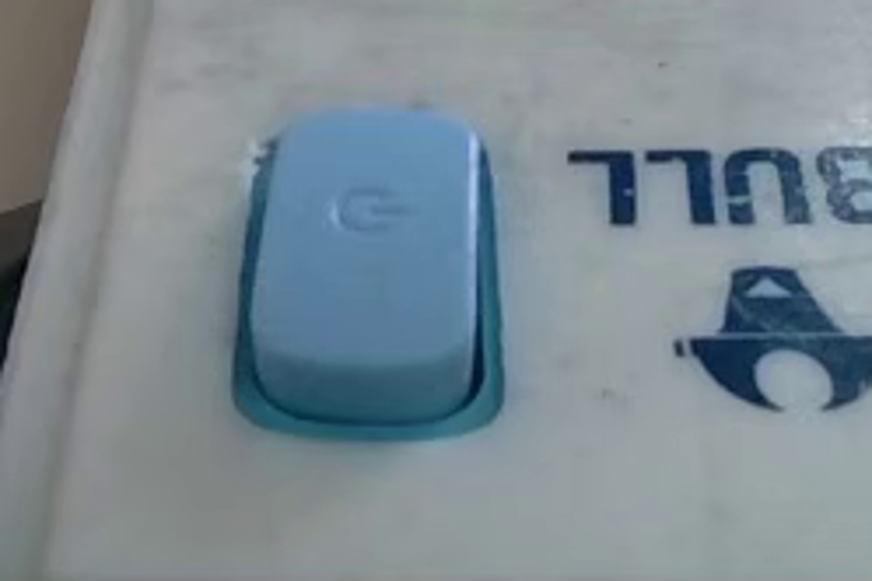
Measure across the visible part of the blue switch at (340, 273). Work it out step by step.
Actual size ~ 1.1 cm
Opposite edges: (253, 273), (481, 273)
Apparent size = 481 - 253 = 228 px
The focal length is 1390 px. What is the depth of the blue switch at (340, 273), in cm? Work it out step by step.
Depth = focal length * actual size / apparent size = 1390 * 1.1 / 228 = 6.7 cm
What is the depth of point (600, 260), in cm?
7.1
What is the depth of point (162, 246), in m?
0.071
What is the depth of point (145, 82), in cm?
8.0
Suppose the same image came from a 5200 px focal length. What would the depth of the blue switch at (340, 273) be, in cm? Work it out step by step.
Depth = focal length * actual size / apparent size = 5200 * 1.1 / 228 = 25.1 cm
